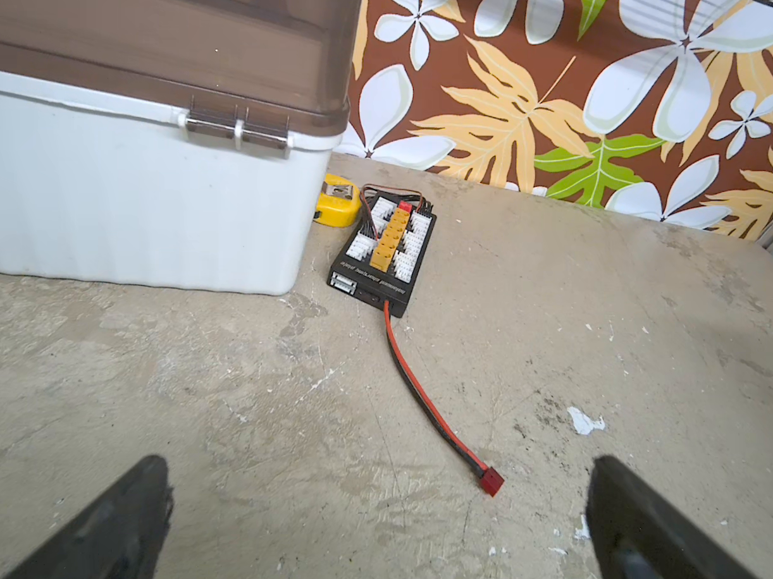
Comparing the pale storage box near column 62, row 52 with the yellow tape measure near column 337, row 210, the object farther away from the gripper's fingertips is the yellow tape measure.
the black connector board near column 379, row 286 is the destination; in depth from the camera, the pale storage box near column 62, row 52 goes farther
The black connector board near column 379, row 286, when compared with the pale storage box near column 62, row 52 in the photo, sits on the right.
